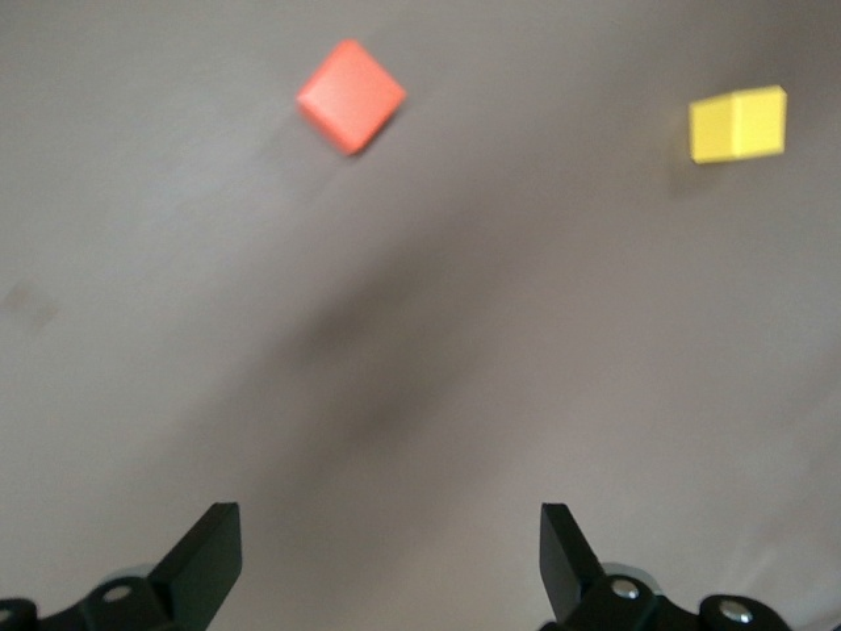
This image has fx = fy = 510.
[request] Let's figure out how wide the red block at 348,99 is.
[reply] around 0.05 m
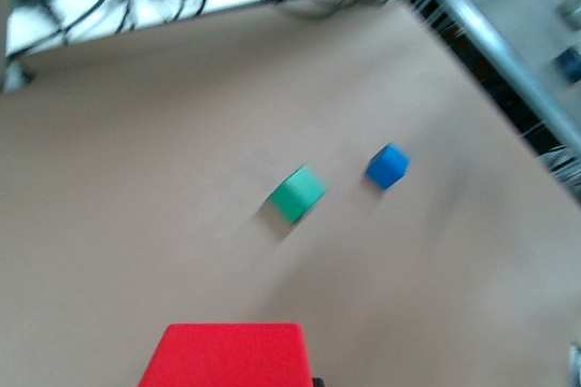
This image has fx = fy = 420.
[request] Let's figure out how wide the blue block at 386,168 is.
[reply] around 0.06 m
